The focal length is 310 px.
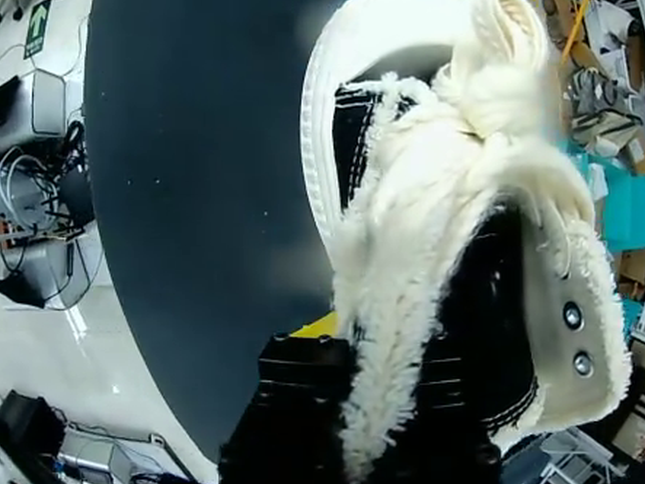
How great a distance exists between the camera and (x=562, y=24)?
3.393ft

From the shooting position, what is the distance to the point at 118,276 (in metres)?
0.355

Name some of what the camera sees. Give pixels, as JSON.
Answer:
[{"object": "shoe", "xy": [465, 215]}]

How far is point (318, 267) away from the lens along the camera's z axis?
1.343 feet

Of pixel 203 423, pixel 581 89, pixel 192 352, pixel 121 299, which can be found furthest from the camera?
pixel 581 89

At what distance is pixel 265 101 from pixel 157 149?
14.7 cm

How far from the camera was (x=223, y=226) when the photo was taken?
368 mm

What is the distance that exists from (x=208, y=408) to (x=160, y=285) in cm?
23.4

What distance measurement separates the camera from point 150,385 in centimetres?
45.8

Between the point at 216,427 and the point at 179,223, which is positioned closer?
the point at 179,223

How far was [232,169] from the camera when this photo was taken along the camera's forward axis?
0.352 m

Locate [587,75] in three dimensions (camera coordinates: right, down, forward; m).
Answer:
(1.351, -0.816, 0.953)

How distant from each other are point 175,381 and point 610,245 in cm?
177.6

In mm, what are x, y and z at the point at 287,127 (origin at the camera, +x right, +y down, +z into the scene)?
(-45, -136, 352)

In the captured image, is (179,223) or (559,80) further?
(559,80)

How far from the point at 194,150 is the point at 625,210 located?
168.9 centimetres

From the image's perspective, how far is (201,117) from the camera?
0.326 m

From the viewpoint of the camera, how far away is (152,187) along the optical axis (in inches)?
13.22
